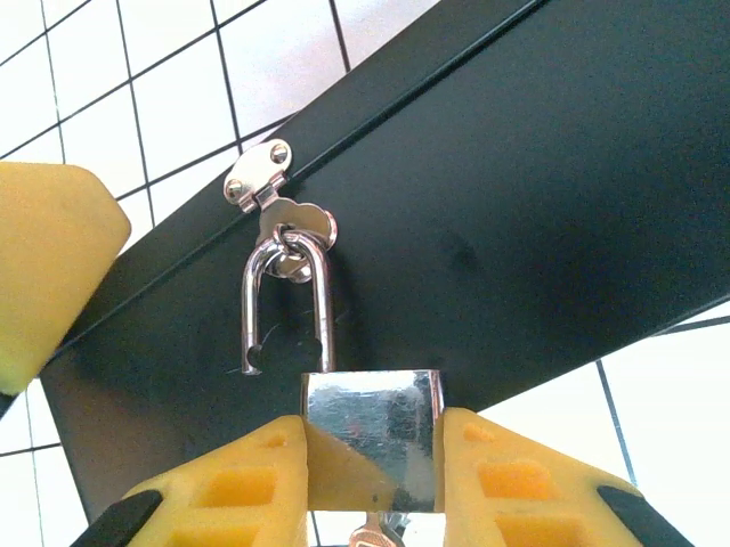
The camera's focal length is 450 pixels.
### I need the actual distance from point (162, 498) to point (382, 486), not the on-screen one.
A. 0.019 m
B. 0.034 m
B

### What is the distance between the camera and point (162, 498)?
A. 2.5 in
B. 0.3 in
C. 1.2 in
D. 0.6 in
A

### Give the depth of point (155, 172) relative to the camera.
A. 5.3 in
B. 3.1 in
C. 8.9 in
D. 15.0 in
D

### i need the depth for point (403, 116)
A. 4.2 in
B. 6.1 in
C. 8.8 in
A

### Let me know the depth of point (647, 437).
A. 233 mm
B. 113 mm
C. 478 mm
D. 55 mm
A

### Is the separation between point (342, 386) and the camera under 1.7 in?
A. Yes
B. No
B

